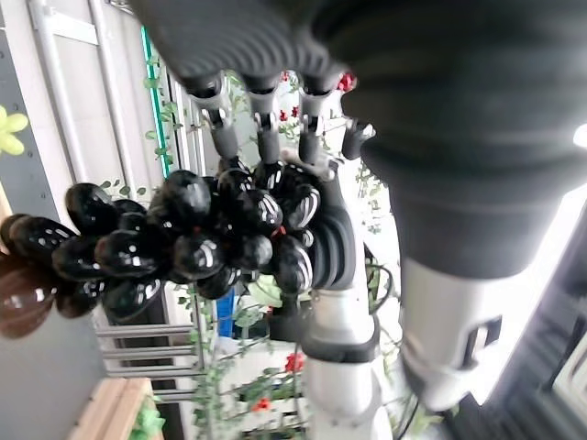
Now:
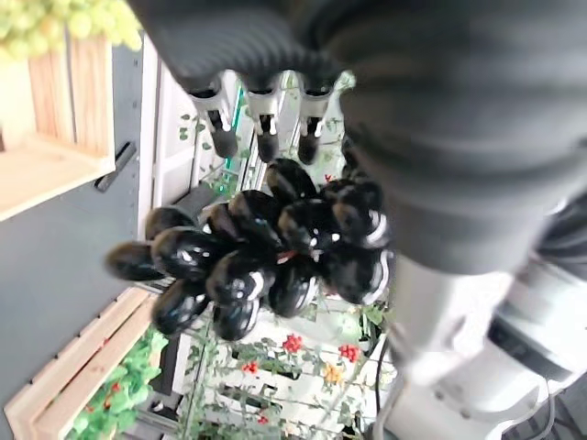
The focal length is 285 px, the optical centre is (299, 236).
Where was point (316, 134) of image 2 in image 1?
moved
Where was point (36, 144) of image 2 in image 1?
out of view
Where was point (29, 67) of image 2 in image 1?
out of view
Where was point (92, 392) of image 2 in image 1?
out of view
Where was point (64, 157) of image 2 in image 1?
out of view
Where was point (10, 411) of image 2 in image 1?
out of view
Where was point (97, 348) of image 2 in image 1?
out of view
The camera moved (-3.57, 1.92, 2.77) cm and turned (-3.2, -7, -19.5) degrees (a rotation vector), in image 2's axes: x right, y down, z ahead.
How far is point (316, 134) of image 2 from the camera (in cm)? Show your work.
Same point in image 1: it moved, so can't triangulate
Depth by eye ≈ 17.8 cm
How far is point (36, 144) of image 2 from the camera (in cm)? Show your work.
Same point in image 1: out of view, so can't triangulate
Depth by eye ≈ 46.2 cm
